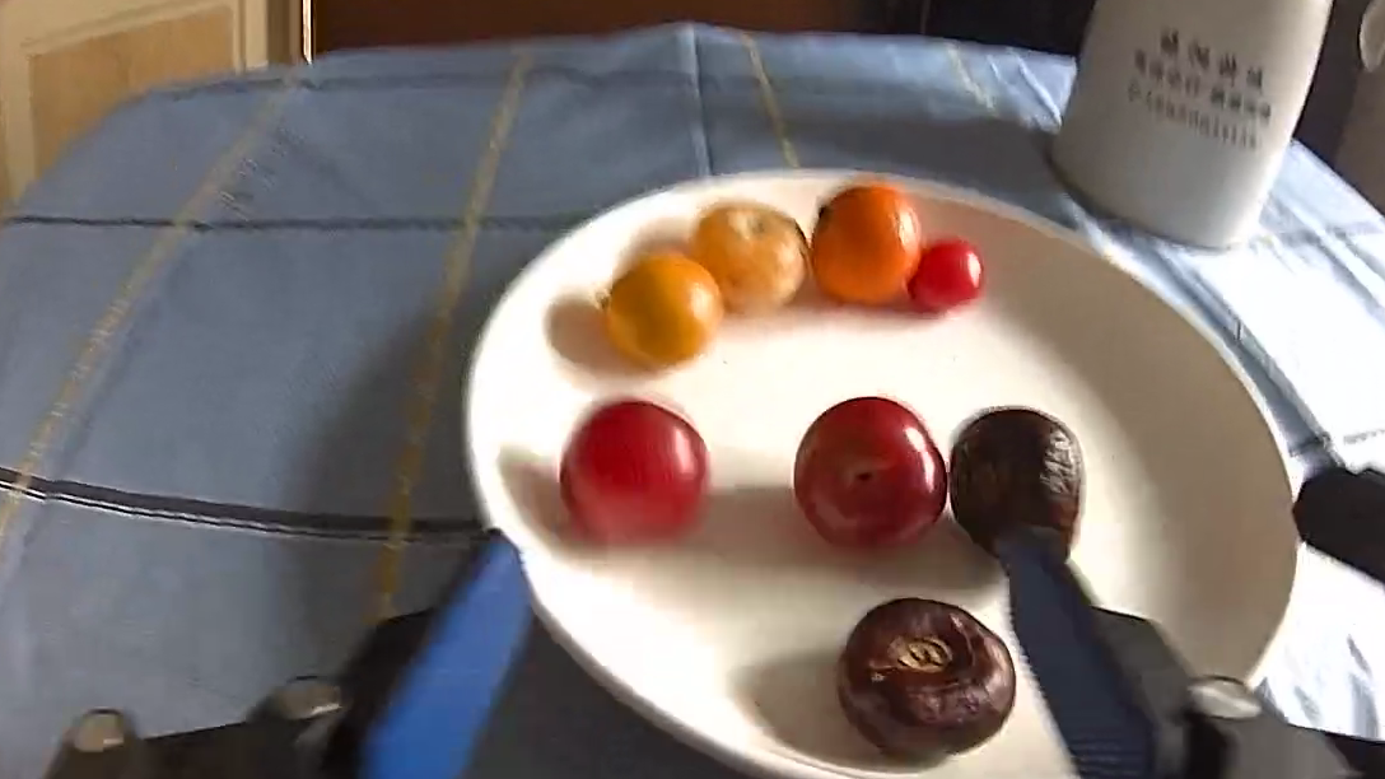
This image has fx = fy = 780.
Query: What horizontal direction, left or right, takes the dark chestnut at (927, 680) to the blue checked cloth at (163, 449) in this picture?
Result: left
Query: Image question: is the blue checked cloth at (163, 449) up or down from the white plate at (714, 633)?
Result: up
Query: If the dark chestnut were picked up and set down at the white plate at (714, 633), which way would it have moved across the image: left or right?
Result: left
